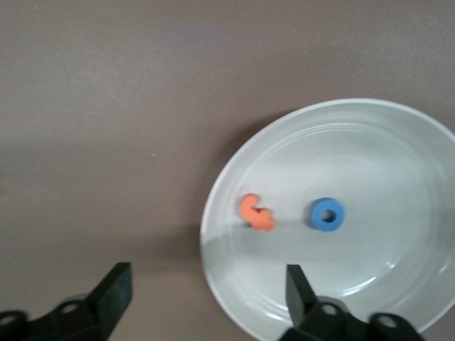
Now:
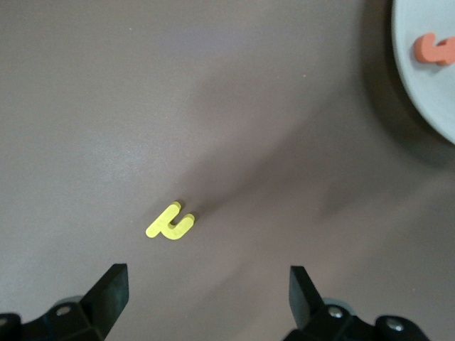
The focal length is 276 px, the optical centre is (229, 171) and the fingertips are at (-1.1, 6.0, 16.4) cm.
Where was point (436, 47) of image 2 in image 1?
[252, 210]
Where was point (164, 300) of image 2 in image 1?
out of view
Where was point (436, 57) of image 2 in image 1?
[248, 218]
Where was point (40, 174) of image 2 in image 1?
out of view
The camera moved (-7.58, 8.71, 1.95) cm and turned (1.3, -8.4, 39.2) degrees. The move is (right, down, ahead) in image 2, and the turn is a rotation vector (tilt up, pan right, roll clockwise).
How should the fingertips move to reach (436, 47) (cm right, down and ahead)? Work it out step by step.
Match in image 1: (252, 210)
Lens distortion: small
Without the rotation = (252, 210) rotated by (-1.3, 8.4, -39.2) degrees = (313, 179)
Disparity in y = 179 - 47 = 132 px
Pixels from centre = 179 - 171 = 8 px
Depth = (focal length × move down - pixels from centre × move ahead) / disparity = (276 × 8.71 - 8 × 1.95) / 132 = (2403.96 - 15.6) / 132 = 2388.36 / 132 = 18.1 cm
Right of the camera ≈ 13.7 cm
Down from the camera ≈ -8.2 cm
Offset = (right, down, depth) - fingertips = (13.7, -8.2, 18.1) - (-1.1, 6.0, 16.4) = (14.8, -14.2, 1.7) cm
Between the fingers? no
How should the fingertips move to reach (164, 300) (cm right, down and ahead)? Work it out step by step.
Match in image 1: out of view, so can't triangulate
Depth ≈ 23.1 cm
Right of the camera = (x - centre x) × depth / focal length = (164 - 229) × 23.1 / 276 = -5.4 cm
Down from the camera = (y - centre y) × depth / focal length = (300 - 171) × 23.1 / 276 = 10.8 cm
Offset = (right, down, depth) - fingertips = (-5.4, 10.8, 23.1) - (-1.1, 6.0, 16.4) = (-4.3, 4.8, 6.7) cm
Between the fingers? no
